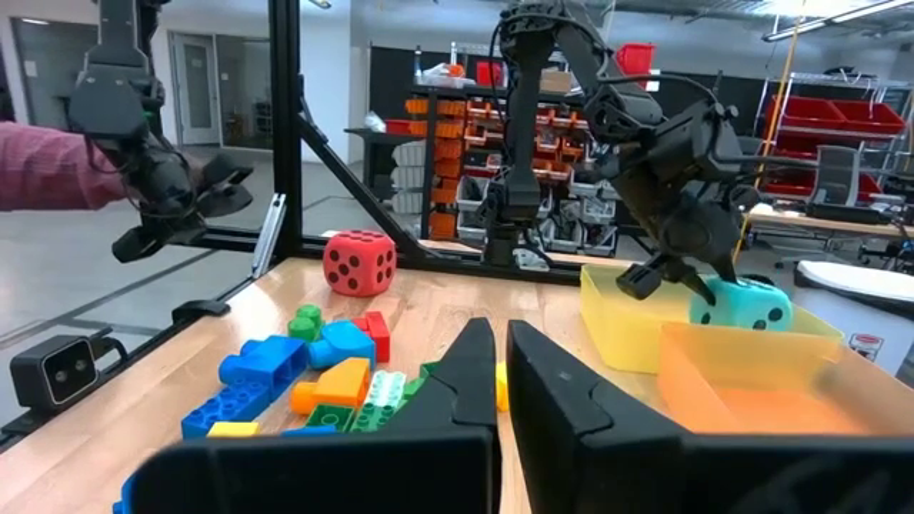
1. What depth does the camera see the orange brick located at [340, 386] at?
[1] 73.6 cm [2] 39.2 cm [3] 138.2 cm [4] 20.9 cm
2
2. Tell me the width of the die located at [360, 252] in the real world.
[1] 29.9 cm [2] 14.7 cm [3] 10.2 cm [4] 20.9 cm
3
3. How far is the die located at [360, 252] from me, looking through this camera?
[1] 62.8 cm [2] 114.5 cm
1
